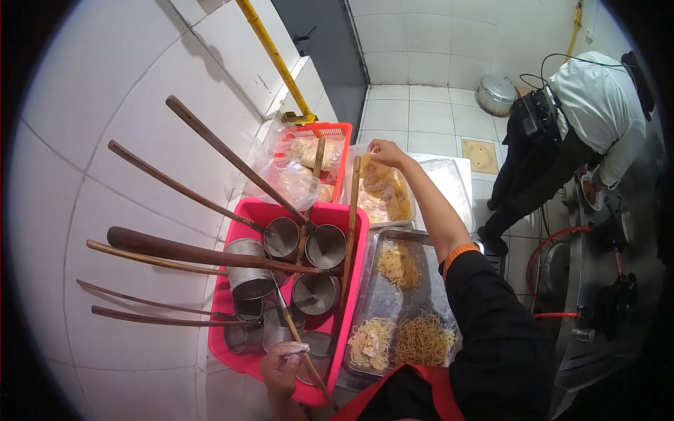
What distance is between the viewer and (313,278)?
54.0 cm

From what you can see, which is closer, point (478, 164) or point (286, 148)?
point (286, 148)

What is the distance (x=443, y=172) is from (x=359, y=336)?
49.1cm

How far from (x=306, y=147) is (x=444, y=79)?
5.545ft

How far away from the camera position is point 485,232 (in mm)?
1084

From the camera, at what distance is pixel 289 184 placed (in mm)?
464

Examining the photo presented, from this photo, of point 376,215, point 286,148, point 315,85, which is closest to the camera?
point 376,215

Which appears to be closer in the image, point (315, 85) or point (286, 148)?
point (286, 148)

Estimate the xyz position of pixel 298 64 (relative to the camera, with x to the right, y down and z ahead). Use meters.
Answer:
(-0.162, -0.566, 0.697)

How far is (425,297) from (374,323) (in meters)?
0.140

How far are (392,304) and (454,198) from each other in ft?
1.075

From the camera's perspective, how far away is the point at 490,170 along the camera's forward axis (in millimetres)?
1245

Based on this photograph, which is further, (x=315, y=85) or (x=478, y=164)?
(x=478, y=164)

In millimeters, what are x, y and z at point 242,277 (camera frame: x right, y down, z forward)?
(-198, 137, 393)

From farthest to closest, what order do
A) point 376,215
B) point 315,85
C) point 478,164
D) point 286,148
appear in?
1. point 478,164
2. point 315,85
3. point 286,148
4. point 376,215

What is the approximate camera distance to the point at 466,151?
1.372 meters

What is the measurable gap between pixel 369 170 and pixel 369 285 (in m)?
0.303

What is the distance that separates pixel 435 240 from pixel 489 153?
1.411 m

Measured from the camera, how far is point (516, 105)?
470 millimetres

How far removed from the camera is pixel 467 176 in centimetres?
53.9

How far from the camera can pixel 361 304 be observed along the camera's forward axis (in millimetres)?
481

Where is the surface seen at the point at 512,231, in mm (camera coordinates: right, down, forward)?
(1123, 139, 1076)

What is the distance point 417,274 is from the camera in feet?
1.610
